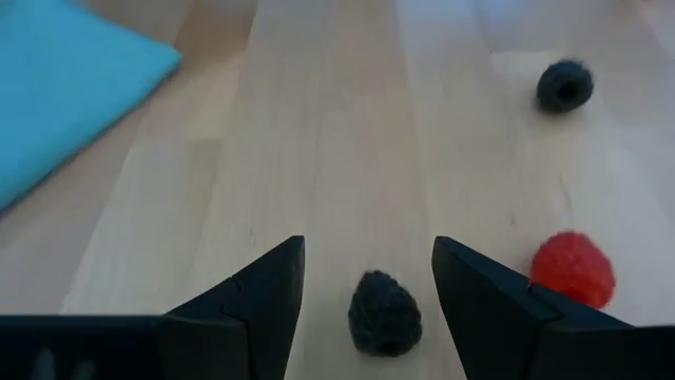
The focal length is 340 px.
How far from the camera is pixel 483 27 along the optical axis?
0.206 m

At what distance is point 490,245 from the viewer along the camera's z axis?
0.433 feet

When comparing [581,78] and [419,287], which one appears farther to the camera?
[581,78]

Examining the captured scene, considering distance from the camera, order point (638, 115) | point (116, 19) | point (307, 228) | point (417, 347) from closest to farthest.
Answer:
point (417, 347), point (307, 228), point (638, 115), point (116, 19)

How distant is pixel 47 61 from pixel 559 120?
0.927 feet

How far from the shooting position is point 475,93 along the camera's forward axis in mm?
176

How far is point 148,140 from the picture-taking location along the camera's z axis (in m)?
0.171

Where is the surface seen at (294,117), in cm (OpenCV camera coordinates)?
(-2.3, -3.9, 17.4)

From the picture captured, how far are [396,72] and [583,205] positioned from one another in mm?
111

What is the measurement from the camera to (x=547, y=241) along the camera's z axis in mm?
123

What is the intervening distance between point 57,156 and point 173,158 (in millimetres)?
55

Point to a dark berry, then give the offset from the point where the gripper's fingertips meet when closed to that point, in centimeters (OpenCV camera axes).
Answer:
(385,312), offset (0.5, 2.0, 0.2)

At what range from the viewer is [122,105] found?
178 millimetres

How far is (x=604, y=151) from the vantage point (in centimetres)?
15.2

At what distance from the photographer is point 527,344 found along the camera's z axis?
6.1 centimetres

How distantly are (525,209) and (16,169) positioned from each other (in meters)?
0.224

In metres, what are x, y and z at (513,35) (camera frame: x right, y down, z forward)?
(0.102, -0.094, 0.200)

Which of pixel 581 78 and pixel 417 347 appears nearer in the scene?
pixel 417 347
